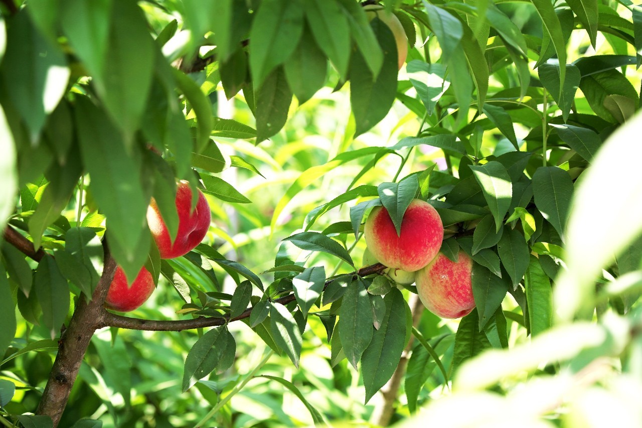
(1) camera distance: the green leaf near (114, 183) less than the stem near (75, 345)? True or false?
Solution: True
(2) In this picture, how far from the camera is the brown branch near (203, 320)? Use centimetres. Leave out the unit.
Solution: 81.4
(3) Could you figure out which of the peach near (409, 239) and the surface at (36, 279) is farther away?
Solution: peach near (409, 239)
(4) The ripe peach near (185, 224) from the brown branch near (203, 320), distance? Use centimetres. Leave out the unit.
Solution: 8.7
